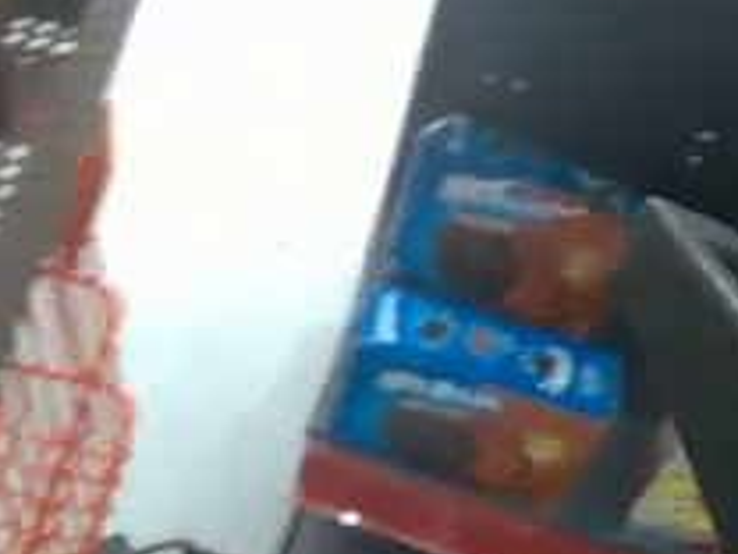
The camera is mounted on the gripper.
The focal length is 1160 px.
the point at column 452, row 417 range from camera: 61.3 cm
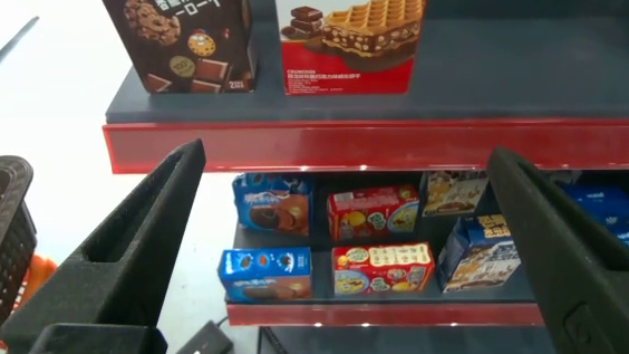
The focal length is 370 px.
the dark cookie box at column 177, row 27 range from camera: 22.7 cm
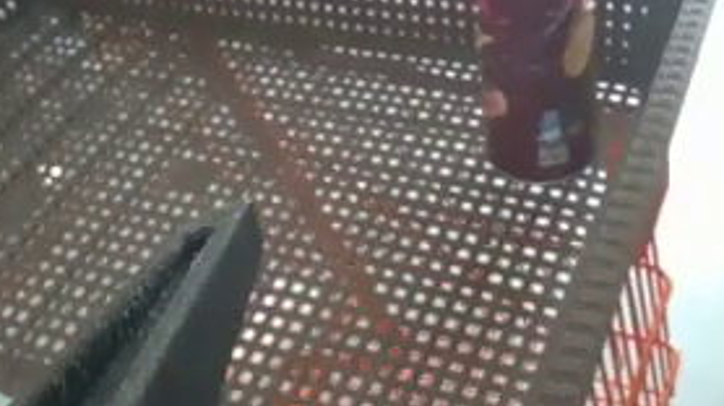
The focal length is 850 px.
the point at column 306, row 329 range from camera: 43.6 cm
